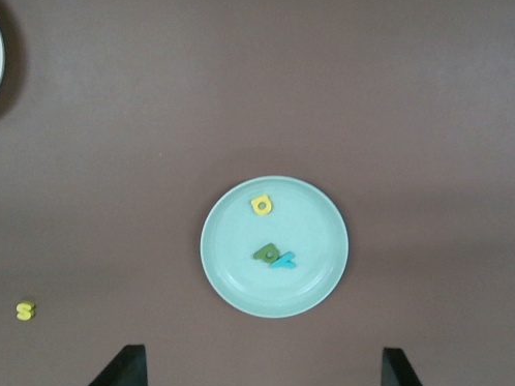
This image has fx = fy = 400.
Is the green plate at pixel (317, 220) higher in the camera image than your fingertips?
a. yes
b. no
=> a.
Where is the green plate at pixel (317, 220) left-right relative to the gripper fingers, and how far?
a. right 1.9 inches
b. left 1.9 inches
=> a.
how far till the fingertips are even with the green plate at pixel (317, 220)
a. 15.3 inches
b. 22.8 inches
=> a.
